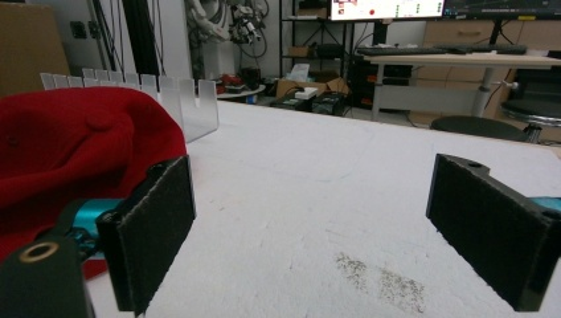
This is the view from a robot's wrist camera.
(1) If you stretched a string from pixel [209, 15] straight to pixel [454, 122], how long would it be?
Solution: 2.36 m.
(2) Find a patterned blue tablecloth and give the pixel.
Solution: Not in the image.
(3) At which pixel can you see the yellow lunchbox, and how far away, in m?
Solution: Not in view.
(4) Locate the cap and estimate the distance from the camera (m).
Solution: [73, 145], 0.18 m
